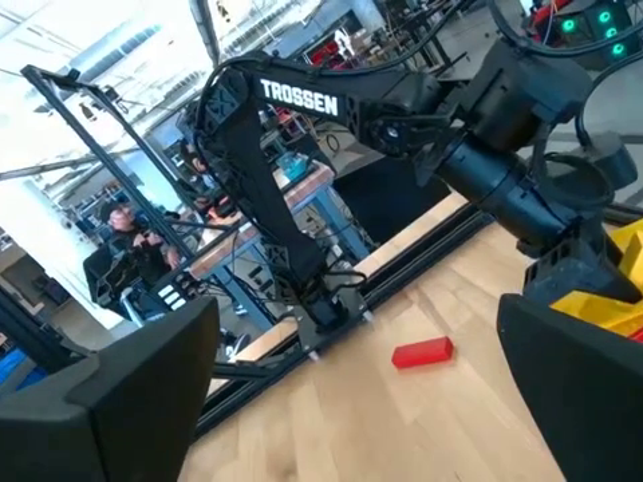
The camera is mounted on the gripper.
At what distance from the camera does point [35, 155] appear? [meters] approx. 4.517 m
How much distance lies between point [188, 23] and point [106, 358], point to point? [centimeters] approx. 542.2 cm
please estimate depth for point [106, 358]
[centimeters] approx. 6.9 cm
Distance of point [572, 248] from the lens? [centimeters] approx. 32.0 cm
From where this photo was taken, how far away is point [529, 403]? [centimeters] approx. 9.4 cm
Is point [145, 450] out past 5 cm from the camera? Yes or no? yes
